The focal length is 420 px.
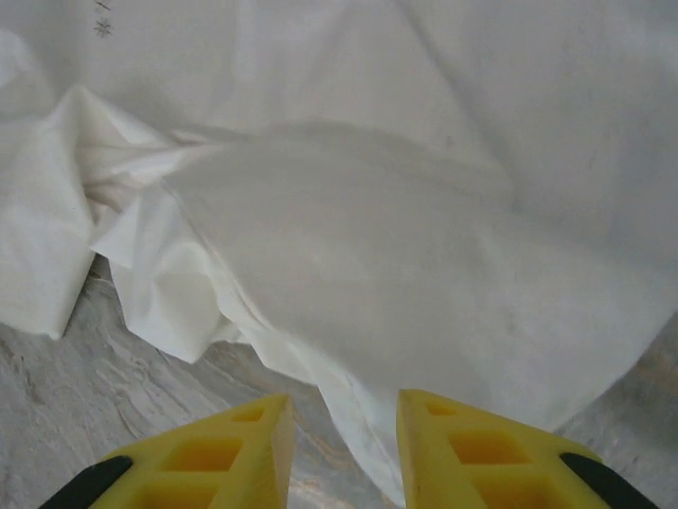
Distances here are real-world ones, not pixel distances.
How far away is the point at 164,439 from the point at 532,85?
0.25 metres

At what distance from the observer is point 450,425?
0.241ft

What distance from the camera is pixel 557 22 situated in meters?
0.23

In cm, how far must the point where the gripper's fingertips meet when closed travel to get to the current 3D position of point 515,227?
16.6

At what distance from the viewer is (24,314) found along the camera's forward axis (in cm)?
33.6

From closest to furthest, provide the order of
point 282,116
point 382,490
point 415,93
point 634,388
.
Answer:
point 634,388
point 382,490
point 415,93
point 282,116

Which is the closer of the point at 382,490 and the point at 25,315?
the point at 382,490

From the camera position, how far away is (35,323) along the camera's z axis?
33.1 cm

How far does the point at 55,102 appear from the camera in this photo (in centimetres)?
36.4

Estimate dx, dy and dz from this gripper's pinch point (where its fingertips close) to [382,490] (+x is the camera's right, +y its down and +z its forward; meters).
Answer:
(0.022, 0.094, 0.132)

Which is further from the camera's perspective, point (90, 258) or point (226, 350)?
point (90, 258)

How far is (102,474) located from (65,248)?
1.006 feet

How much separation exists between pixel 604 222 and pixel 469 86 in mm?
107

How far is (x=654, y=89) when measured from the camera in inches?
8.31

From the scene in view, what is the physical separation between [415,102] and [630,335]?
0.17 meters

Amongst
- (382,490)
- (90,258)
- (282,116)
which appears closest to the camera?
(382,490)

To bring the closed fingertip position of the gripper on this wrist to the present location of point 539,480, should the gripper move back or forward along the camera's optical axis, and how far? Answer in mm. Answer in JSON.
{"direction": "back", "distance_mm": 35}

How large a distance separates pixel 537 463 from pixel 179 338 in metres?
0.22

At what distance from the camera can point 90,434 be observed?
298 mm

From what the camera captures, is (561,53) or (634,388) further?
(561,53)

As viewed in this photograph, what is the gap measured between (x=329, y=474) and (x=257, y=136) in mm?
221

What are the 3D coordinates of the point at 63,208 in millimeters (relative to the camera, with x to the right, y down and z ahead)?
(-202, -34, 299)

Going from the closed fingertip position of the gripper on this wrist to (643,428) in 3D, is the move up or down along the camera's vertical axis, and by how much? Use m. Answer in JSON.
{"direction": "down", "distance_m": 0.046}

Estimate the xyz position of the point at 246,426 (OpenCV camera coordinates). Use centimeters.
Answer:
(-1.7, 3.1, 7.5)

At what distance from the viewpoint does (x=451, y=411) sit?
0.260 ft

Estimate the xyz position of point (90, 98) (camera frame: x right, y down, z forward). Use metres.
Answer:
(-0.186, -0.117, 0.304)

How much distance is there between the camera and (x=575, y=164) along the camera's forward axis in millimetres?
218
